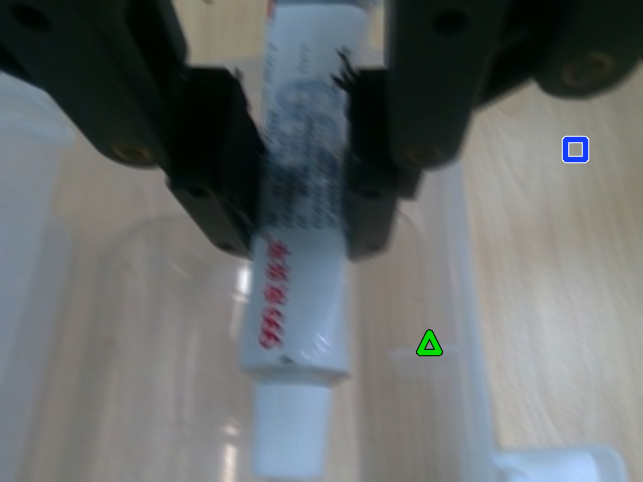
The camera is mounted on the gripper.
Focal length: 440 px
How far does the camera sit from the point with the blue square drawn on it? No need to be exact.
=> 0.23m
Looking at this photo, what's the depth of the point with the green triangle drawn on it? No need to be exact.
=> 0.21m
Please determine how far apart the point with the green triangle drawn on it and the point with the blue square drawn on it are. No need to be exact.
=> 0.13m
